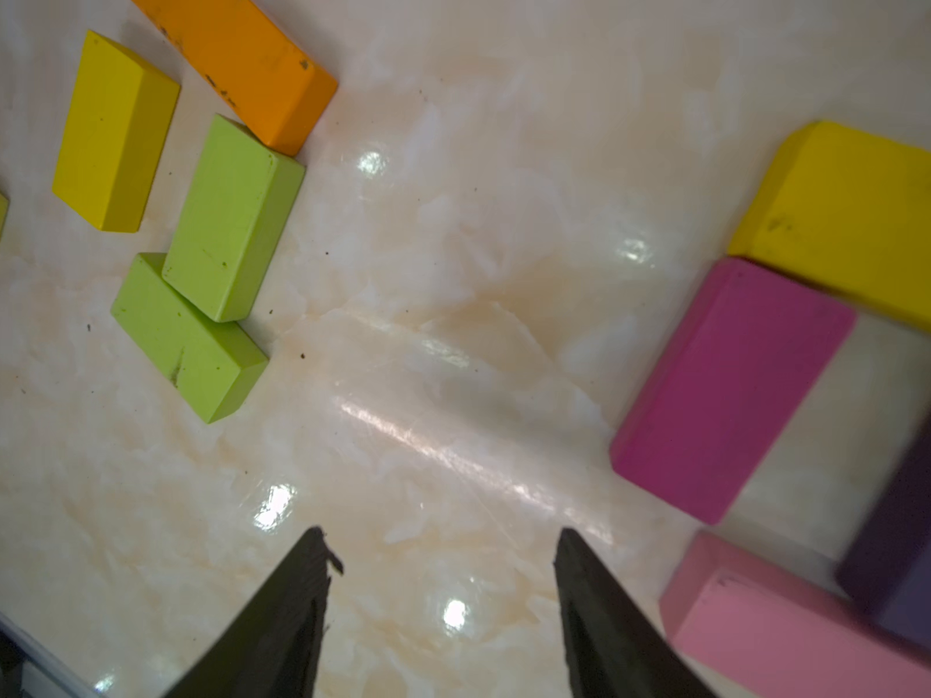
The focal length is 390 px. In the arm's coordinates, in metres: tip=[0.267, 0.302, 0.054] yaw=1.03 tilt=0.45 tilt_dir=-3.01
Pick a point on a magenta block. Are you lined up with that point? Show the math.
Magenta block: at (729, 387)
Where the gripper would land: (486, 477)
Gap right in the image ≈ 0.065 m
Gap up in the image ≈ 0.039 m
Image right, in the arm's axes = (cos(yaw), sin(yaw)) = (cos(1.03), sin(1.03)) = (0.515, 0.857)
Image up, in the arm's axes = (-sin(yaw), cos(yaw)) = (-0.857, 0.515)
Move = gap right * image right + gap up * image up = 0.065 * (0.515, 0.857) + 0.039 * (-0.857, 0.515) = (0.000, 0.076) m
Goal = tip + move = (0.267, 0.302) + (0.000, 0.076) = (0.267, 0.378) m
Distance to move = sqrt(0.000^2 + 0.076^2) = 0.076 m
Lined up (within 0.02 m)? 0.076 >= 0.02, so no
